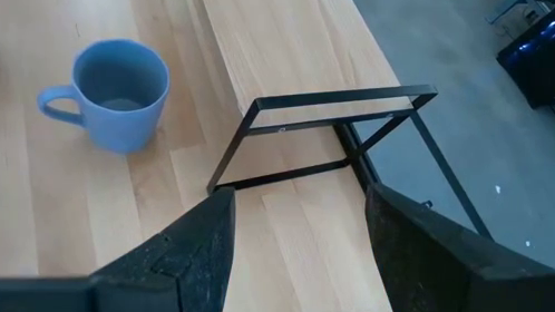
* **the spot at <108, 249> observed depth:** 35.1 centimeters
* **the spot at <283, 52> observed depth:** 35.5 centimeters
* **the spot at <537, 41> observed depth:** 254.1 centimeters
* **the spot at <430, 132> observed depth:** 204.2 centimeters
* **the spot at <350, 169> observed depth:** 51.1 centimeters
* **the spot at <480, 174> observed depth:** 202.9 centimeters
